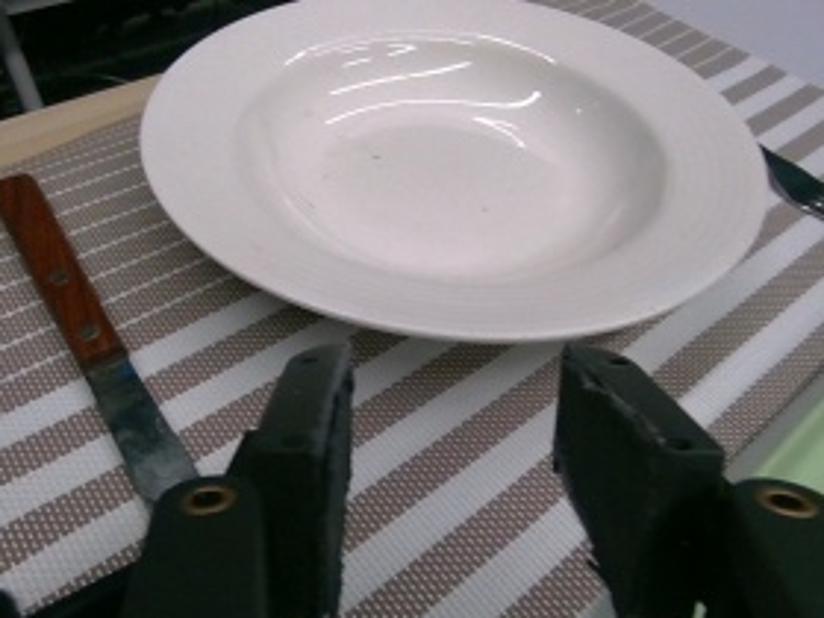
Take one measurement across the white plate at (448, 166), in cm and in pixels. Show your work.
True size ≈ 19.7 cm
Opposite edges: (148, 170), (763, 170)
Size in pixels = 763 - 148 = 615 px
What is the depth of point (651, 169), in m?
0.228
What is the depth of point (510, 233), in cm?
22.5
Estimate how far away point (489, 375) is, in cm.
19.4
